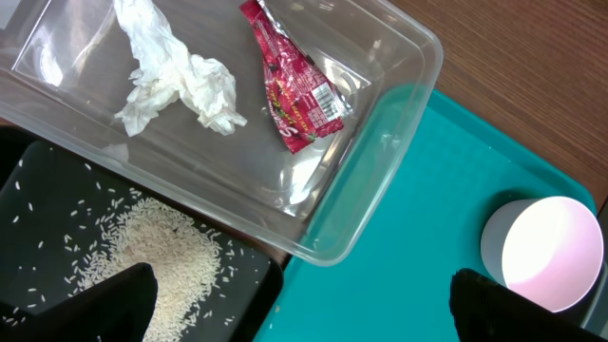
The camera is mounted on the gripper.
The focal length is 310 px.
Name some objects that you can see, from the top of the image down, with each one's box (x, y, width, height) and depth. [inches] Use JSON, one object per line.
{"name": "crumpled white tissue", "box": [114, 0, 133, 136], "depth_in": 9.4}
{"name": "clear plastic bin", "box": [0, 0, 443, 265], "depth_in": 10.9}
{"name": "red snack wrapper", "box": [240, 0, 107, 153], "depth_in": 11.2}
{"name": "teal tray", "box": [256, 91, 340, 251], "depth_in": 13.5}
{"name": "black tray", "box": [0, 128, 282, 214], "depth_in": 11.1}
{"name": "white cup", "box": [481, 197, 122, 116], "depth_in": 13.7}
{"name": "white rice pile", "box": [78, 199, 142, 143], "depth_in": 11.9}

